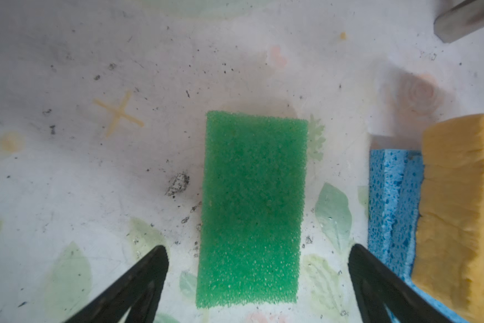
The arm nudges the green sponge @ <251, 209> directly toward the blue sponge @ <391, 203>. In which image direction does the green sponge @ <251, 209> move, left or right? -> right
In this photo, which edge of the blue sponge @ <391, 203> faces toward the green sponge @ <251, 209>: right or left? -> left
